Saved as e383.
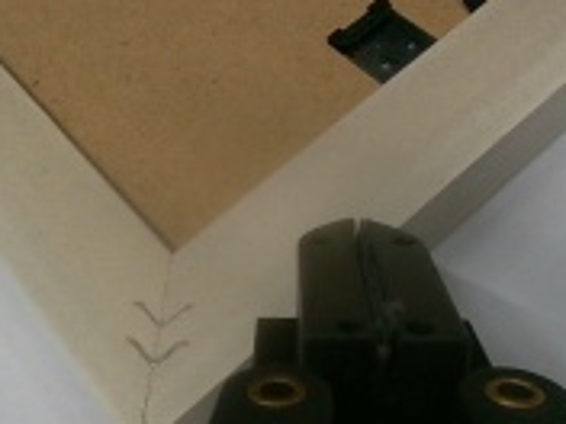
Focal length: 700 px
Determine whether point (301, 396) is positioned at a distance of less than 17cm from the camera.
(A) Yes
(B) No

A

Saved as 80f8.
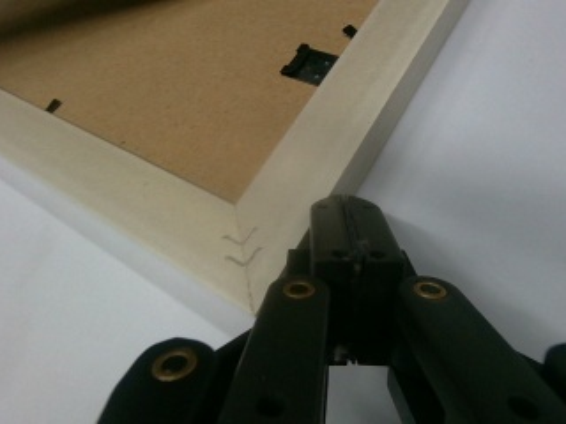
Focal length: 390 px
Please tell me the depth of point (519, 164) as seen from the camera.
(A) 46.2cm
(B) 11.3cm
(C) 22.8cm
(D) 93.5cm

B

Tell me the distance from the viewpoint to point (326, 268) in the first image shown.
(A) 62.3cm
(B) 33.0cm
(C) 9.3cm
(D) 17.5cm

C

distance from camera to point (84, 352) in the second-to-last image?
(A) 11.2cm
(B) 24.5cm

A

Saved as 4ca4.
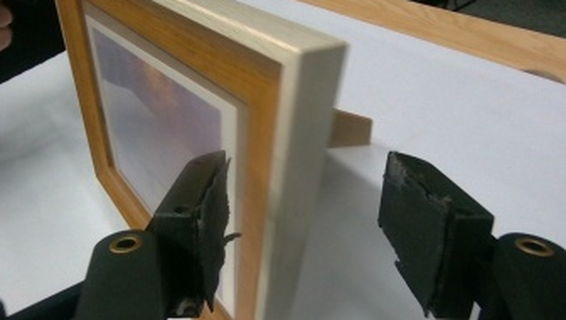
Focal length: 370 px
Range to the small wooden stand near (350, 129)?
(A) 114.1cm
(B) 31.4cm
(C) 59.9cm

B

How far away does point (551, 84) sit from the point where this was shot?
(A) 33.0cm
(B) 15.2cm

A

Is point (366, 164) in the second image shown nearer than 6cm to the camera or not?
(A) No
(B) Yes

A

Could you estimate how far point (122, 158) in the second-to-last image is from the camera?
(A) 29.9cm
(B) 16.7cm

B

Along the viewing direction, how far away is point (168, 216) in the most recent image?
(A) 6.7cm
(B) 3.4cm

A

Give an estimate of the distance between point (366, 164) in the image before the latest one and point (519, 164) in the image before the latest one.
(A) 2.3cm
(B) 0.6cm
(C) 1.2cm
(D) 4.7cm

D

